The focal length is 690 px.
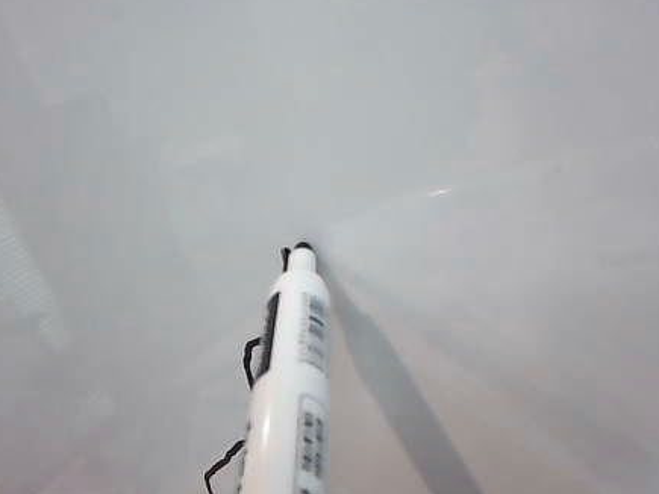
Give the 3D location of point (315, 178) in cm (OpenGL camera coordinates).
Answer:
(-0.3, 1.7, -17.2)

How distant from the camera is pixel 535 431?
0.167 metres

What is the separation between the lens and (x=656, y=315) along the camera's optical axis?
0.136 m

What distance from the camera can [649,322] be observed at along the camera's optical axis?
138 mm

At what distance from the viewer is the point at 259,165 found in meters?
0.181

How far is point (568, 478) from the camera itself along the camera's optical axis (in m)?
0.168

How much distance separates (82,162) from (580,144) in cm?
16.2

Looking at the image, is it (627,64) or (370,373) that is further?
(370,373)

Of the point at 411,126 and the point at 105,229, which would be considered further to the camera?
the point at 105,229

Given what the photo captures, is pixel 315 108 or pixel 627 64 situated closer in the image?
pixel 627 64

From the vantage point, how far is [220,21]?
0.550 ft

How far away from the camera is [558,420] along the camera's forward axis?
0.531ft

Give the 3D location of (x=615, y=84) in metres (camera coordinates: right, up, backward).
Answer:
(0.050, 0.029, -0.121)

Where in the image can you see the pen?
(288, 425)

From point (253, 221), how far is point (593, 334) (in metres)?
0.093

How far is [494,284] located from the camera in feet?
0.508

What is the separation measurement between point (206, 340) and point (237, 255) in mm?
44
